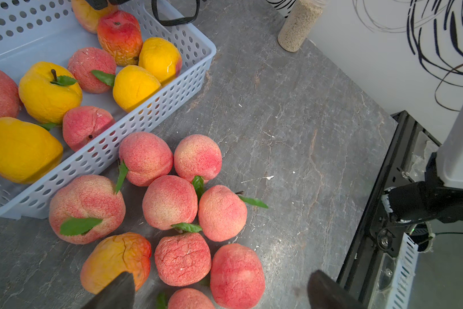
1. Would shifting the red peach seen at (238,283) to the right, in the camera's view, reduce its clearance from the pink peach seen at (145,152)?
No.
2. With the camera turning leftward, would whatever is at the centre of the current view leave the shot earlier or later than the basket seen at (7,34)?
Earlier.
3. A mislabeled point sits on the pink peach seen at (145,152) although it was supposed to mark the red peach seen at (238,283). Is the mistake an offset to the left or right?
Left.
